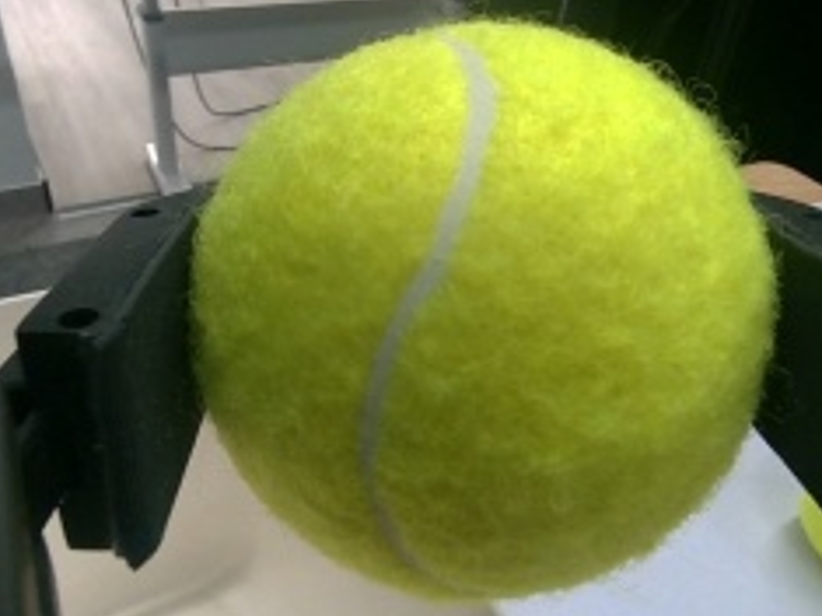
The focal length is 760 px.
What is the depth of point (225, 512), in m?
0.294
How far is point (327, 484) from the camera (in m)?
0.084
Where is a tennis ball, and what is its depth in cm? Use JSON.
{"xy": [484, 278], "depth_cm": 7.4}
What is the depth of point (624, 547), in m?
0.086
